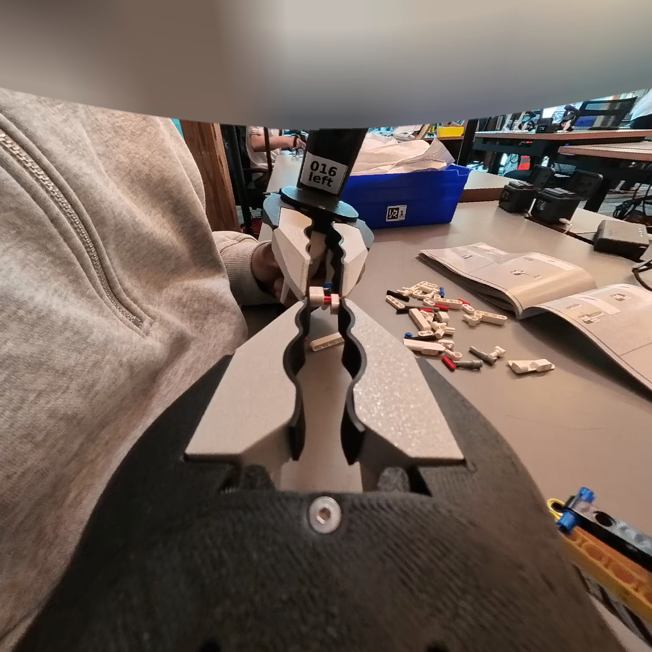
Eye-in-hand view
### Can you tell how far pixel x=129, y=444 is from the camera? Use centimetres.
Around 15.9 cm.

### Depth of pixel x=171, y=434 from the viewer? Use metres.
Depth: 0.067 m.

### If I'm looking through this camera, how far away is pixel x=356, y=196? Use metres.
Maybe 0.509 m.

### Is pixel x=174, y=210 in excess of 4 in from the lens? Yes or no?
Yes.

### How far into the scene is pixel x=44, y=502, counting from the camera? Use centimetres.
11.7 cm.

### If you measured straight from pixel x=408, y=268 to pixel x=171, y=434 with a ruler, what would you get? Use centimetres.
Approximately 40.0 cm.

